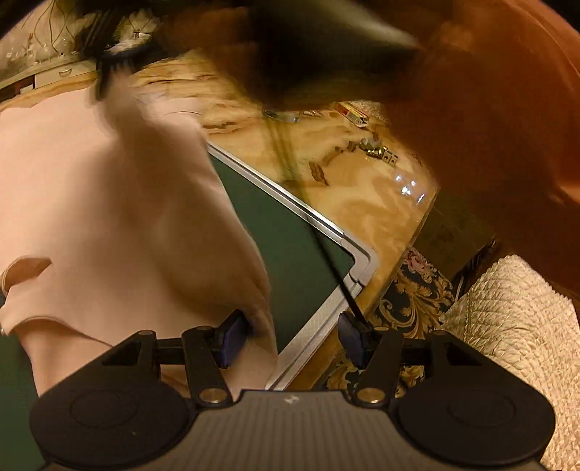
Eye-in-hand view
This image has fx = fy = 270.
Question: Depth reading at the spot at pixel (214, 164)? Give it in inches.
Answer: 11.1 inches

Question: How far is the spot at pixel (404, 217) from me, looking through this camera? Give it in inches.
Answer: 13.8 inches

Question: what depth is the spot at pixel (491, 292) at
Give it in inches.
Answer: 25.4 inches

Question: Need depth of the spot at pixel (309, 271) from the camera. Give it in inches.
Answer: 8.7 inches

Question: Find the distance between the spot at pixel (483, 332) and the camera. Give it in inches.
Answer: 21.7 inches

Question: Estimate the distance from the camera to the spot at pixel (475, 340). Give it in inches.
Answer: 22.1 inches

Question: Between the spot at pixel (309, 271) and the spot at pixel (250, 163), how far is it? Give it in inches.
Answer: 7.0 inches

